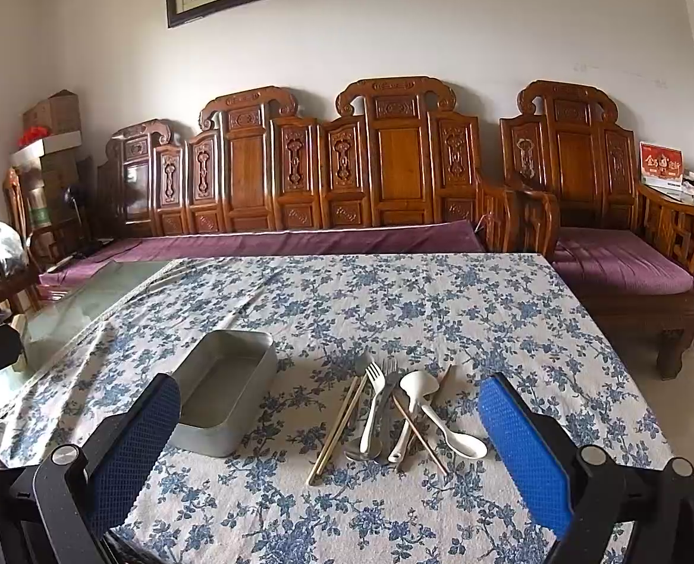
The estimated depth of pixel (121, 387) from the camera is 513 millimeters.
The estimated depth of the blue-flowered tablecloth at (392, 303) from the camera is 718 millimeters.
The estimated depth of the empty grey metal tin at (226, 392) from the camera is 506 millimeters.
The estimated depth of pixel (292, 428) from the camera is 441 millimeters.
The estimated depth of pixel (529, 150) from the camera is 1371 millimeters.
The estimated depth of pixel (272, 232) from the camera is 1595 millimeters.
